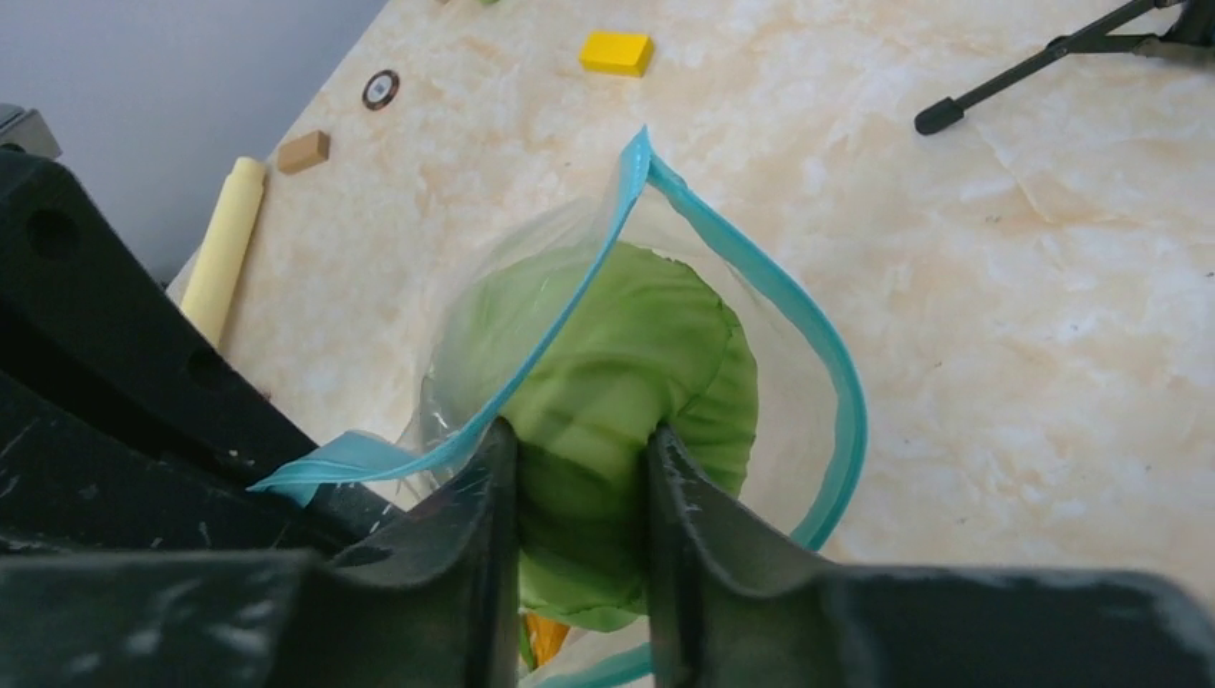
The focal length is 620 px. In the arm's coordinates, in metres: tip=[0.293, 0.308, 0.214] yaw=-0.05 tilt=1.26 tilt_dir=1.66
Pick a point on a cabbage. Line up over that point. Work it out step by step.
Cabbage: pixel (632, 344)
Spot straight below the gripper: (591, 433)
Error right in the picture ≈ 0.017 m
Error up in the picture ≈ 0.015 m
Picture right, in the arm's axes = (cos(yaw), sin(yaw)) = (cos(-0.05), sin(-0.05)) = (0.999, -0.050)
Picture up, in the arm's axes = (-sin(yaw), cos(yaw)) = (0.050, 0.999)
Move = error right × picture right + error up × picture up = 0.017 × (0.999, -0.050) + 0.015 × (0.050, 0.999) = (0.018, 0.014) m
New position = tip + move = (0.293, 0.308) + (0.018, 0.014) = (0.311, 0.322) m
Distance to move = √(0.018² + 0.014²) = 0.023 m
Lined up to begin with (within 0.02 m)? 0.023 ≥ 0.02, so no
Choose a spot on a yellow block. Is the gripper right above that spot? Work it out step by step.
Yellow block: pixel (615, 52)
Spot straight below the gripper: (591, 433)
Error right in the picture ≈ -0.064 m (measured parallel to the ground, though from here the point appears right of the landing spot)
Error up in the picture ≈ 0.312 m
Picture right, in the arm's axes = (cos(yaw), sin(yaw)) = (cos(-0.05), sin(-0.05)) = (0.999, -0.050)
Picture up, in the arm's axes = (-sin(yaw), cos(yaw)) = (0.050, 0.999)
Move = error right × picture right + error up × picture up = -0.064 × (0.999, -0.050) + 0.312 × (0.050, 0.999) = (-0.048, 0.315) m
New position = tip + move = (0.293, 0.308) + (-0.048, 0.315) = (0.245, 0.623) m
Distance to move = √((-0.048)² + 0.315²) = 0.319 m
Lined up (within 0.02 m)? 0.319 ≥ 0.02, so no
